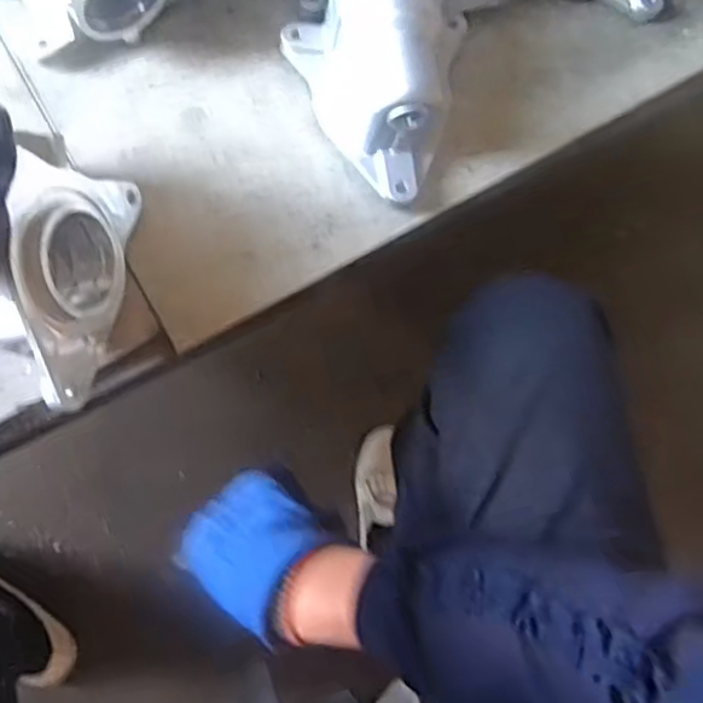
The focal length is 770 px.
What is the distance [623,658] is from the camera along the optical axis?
32.9cm

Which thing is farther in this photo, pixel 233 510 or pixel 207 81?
pixel 207 81

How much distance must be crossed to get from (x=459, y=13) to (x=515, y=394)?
290 mm

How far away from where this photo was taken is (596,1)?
61.4 centimetres

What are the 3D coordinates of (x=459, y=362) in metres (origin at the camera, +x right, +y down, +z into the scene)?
(0.074, 0.006, 0.582)

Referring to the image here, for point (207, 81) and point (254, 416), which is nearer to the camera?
point (207, 81)

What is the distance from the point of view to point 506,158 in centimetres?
58.1

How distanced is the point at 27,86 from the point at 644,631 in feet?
1.701

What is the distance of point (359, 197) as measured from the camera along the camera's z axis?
1.823ft

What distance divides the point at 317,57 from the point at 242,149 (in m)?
0.088

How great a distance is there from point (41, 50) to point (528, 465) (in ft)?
1.488

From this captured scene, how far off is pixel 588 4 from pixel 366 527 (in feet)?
1.813

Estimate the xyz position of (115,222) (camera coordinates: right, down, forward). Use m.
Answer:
(-0.163, -0.088, 0.504)

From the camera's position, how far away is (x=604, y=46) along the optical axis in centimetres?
61.5

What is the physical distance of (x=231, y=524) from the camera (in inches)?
19.66

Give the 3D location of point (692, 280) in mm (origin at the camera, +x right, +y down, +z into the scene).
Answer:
(468, -106, 1168)

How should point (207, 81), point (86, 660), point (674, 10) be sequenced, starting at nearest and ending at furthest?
1. point (207, 81)
2. point (674, 10)
3. point (86, 660)

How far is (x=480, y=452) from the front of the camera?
21.90 inches

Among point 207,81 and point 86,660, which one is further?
point 86,660

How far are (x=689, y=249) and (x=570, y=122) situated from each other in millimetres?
653

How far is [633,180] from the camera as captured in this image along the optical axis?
3.786 feet

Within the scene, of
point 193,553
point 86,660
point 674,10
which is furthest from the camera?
point 86,660

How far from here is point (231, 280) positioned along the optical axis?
0.527 meters
